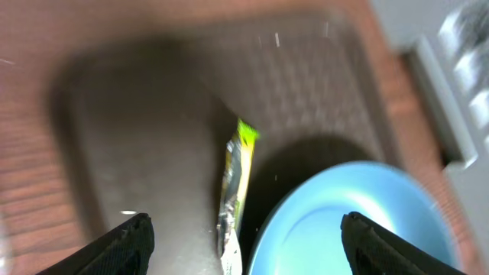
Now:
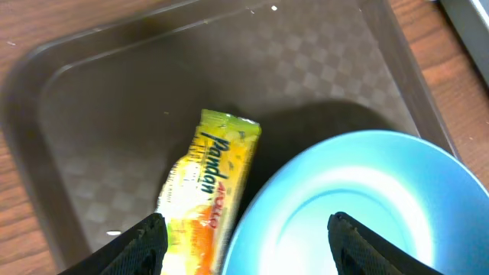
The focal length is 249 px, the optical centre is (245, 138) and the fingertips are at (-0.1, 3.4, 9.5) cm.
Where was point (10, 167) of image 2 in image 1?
[44, 147]
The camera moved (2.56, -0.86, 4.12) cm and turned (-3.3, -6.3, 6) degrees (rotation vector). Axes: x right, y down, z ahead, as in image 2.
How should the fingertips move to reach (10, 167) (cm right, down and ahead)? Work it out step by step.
Match in image 1: (44, 147)
Lens distortion: small
Corrected for the turn = (44, 147) rotated by (3.3, 6.3, -6) degrees = (87, 150)
Shift in x = 87 - 10 = 77 px
Pixels from centre = 87 - 245 = -158 px
Depth = (focal length * move right - pixels from centre * move ahead) / shift = (249 * 2.56 - (-158) * 4.12) / 77 = (637.44 - (-650.96)) / 77 = 1288.4 / 77 = 16.7 cm
Right of the camera ~ -16.0 cm
Down from the camera ~ 2.0 cm
From the fingertips = (right, down, depth) - fingertips = (-16.0, 2.0, 16.7) - (-0.1, 3.4, 9.5) = (-15.9, -1.4, 7.2) cm
Between the fingers? no
